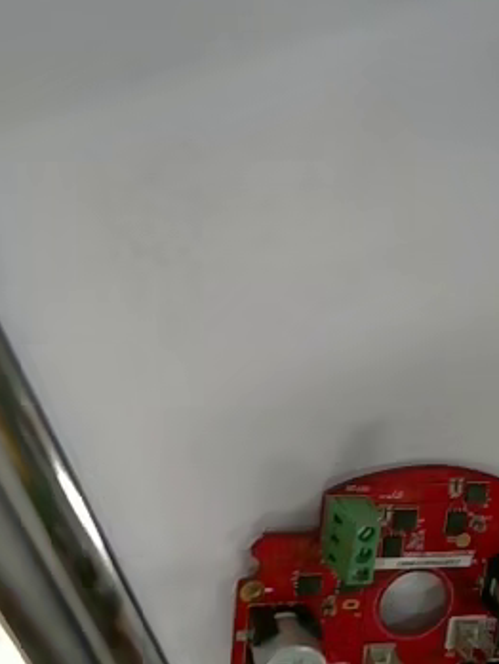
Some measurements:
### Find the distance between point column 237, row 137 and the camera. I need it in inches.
5.7 inches.

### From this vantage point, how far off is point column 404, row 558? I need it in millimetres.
181 millimetres.

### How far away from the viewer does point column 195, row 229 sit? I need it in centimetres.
15.0 centimetres.

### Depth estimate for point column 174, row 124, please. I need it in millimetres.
142 millimetres.

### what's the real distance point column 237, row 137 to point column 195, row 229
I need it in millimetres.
19 millimetres.

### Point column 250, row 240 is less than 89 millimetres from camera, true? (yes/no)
No.

